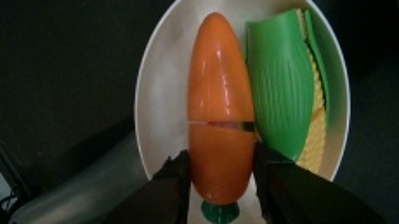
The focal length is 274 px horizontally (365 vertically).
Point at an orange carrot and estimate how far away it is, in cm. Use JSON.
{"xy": [221, 108], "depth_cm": 12.3}
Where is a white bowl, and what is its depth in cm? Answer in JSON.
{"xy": [167, 28], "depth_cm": 14.9}
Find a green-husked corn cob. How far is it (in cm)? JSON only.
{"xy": [295, 71], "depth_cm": 13.6}
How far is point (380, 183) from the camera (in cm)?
18.8
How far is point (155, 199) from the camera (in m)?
0.096
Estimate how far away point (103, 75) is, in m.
0.183
